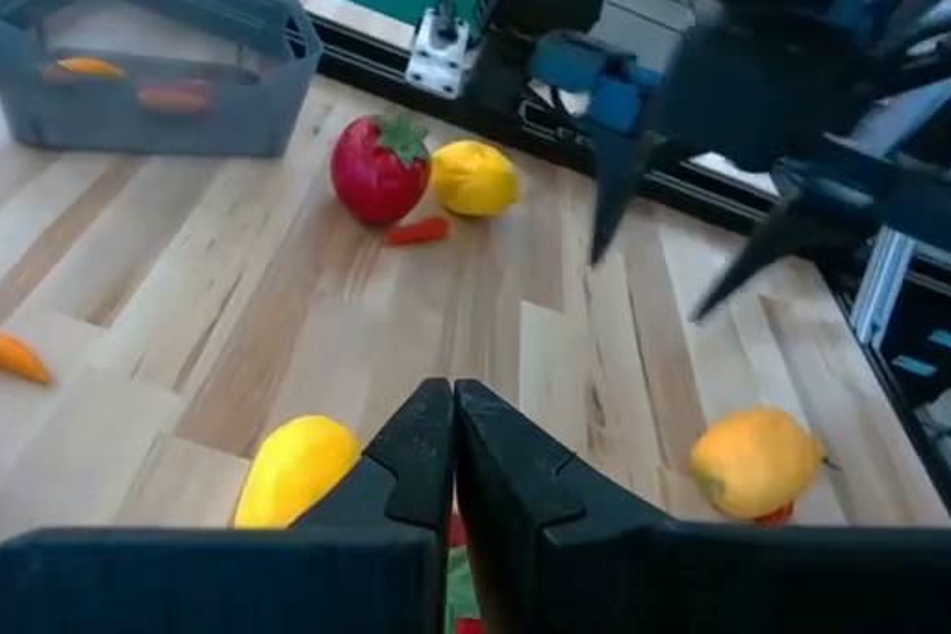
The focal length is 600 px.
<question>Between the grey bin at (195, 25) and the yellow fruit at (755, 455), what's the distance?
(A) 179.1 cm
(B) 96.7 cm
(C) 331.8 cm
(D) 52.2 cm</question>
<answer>D</answer>
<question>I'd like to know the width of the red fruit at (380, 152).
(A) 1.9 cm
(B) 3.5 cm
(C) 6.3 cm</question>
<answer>C</answer>
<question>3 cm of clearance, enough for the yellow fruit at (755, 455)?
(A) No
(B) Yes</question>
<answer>A</answer>
